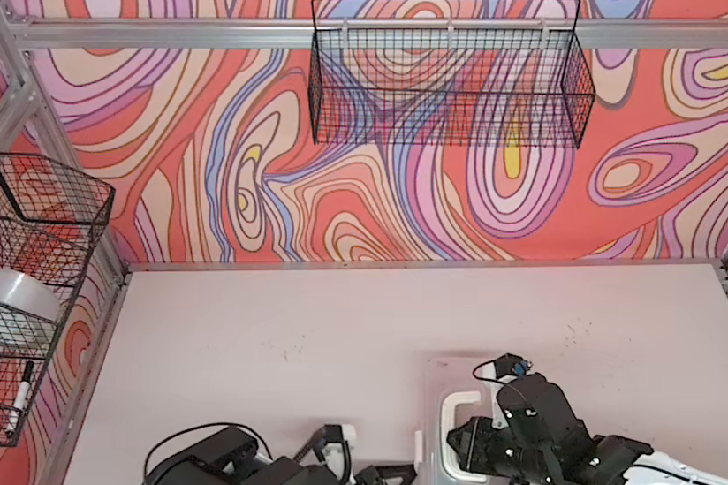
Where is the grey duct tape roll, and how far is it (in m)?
(24, 291), 0.751 m
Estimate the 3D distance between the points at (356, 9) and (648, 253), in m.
0.732
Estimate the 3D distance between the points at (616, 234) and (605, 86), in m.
0.320
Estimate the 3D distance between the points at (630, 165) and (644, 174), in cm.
3.6
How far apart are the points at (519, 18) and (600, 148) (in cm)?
27.8
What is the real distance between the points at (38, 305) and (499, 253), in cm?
81.3
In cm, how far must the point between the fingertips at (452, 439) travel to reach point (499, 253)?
51.7
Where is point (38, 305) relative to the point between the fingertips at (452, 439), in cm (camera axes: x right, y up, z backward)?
-48.9, 17.5, 11.4
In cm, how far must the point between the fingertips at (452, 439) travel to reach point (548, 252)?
54.0
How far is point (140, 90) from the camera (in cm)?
100.5
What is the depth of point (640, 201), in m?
1.184
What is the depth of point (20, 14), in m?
0.901
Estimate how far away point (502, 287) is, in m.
1.254
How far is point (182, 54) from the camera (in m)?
0.970
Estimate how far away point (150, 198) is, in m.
1.157
